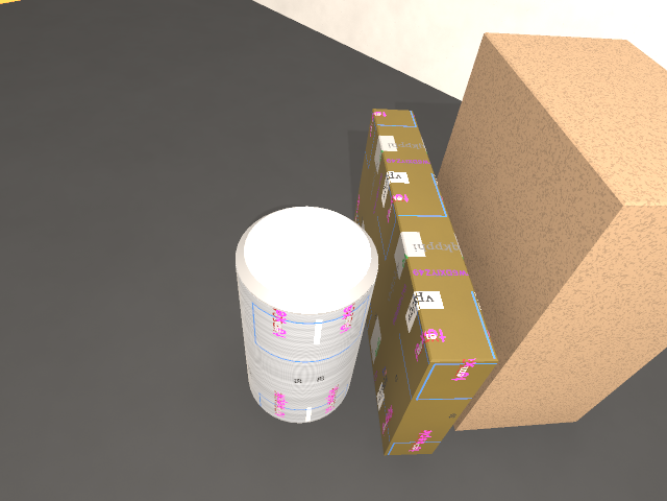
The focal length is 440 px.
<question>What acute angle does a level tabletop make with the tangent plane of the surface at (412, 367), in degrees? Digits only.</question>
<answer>90</answer>
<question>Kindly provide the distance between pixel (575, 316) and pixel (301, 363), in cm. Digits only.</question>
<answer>12.3</answer>
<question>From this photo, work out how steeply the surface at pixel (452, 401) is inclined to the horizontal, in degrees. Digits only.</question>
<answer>90</answer>
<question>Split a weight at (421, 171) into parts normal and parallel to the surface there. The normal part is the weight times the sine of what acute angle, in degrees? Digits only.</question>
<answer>90</answer>
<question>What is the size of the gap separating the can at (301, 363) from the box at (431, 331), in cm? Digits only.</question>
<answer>1.6</answer>
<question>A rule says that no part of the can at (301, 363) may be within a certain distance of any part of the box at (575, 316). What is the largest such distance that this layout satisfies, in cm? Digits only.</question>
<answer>6.1</answer>
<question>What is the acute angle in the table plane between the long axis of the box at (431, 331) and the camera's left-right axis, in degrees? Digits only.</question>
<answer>87</answer>
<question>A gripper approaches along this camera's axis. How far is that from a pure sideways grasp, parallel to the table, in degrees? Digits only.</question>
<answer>47</answer>
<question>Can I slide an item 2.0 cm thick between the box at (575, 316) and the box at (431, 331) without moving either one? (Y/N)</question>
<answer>N</answer>
